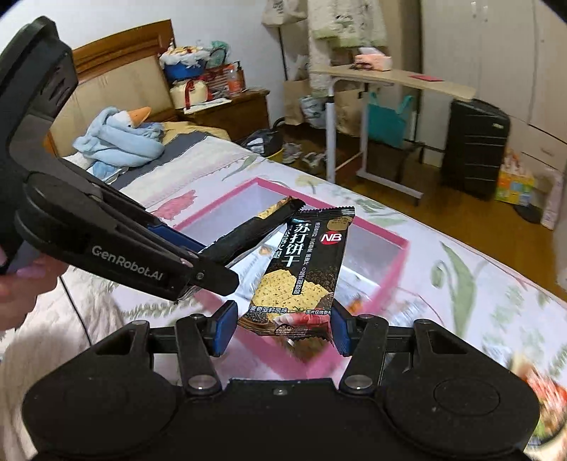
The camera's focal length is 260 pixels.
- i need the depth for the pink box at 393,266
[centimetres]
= 28.2
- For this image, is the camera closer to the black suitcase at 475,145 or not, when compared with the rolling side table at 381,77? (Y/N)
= N
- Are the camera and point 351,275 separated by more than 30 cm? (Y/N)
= Y
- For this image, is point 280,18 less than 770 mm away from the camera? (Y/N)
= N
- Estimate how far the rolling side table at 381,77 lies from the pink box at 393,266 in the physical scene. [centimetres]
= 74.3
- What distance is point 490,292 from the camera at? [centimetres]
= 34.0
